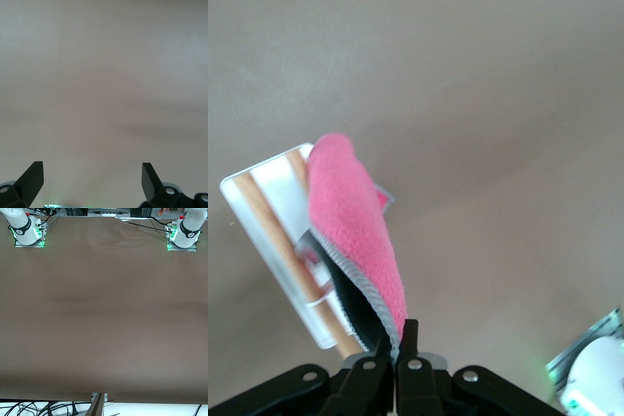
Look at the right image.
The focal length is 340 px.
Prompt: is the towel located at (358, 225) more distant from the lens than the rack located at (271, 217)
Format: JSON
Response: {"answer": false}

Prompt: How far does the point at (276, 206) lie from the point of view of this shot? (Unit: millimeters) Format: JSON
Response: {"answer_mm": 373}

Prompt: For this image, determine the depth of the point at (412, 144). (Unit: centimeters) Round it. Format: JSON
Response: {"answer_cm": 43}

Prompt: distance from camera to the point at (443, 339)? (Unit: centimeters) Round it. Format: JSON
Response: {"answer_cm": 49}

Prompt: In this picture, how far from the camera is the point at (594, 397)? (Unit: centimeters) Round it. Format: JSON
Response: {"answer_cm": 57}

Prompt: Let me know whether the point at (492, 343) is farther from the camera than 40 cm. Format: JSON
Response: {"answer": true}

